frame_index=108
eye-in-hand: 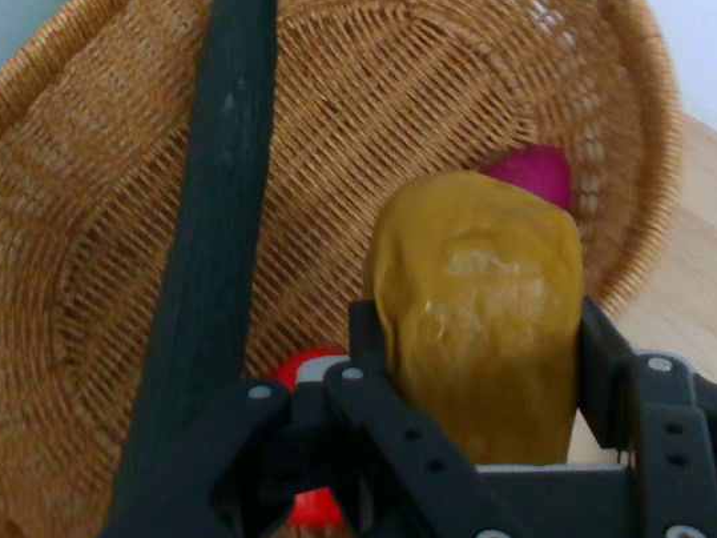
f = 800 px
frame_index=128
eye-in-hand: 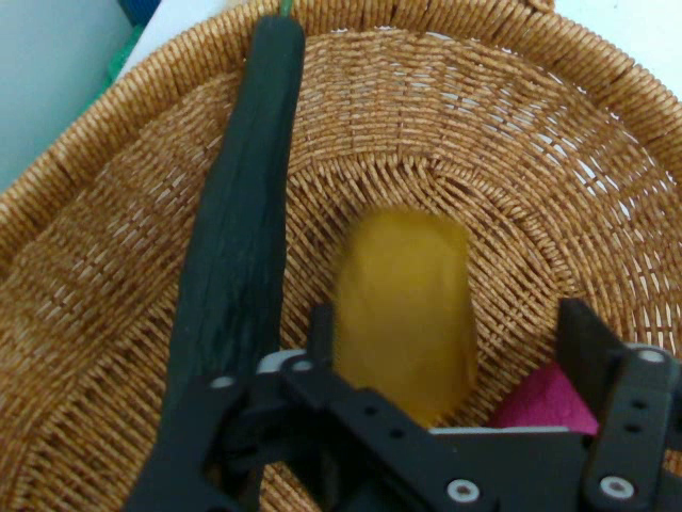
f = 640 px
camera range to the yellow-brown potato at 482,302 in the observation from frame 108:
17 cm.
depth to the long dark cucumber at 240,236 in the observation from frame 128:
20 cm.
